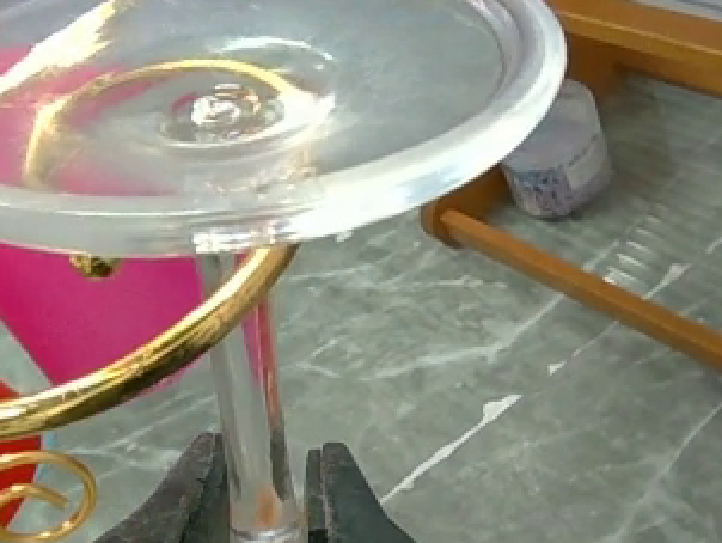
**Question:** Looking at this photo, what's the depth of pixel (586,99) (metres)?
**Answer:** 0.532

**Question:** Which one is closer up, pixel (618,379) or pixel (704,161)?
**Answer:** pixel (618,379)

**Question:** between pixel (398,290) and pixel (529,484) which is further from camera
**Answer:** pixel (398,290)

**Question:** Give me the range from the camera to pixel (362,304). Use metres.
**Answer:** 0.564

